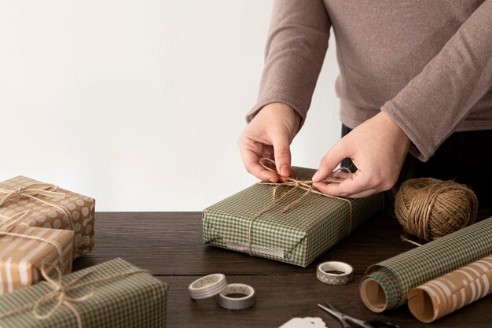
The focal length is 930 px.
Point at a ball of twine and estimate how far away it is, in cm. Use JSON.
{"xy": [435, 207], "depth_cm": 131.0}
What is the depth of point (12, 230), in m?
1.174
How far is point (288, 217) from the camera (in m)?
1.285
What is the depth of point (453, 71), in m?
1.348
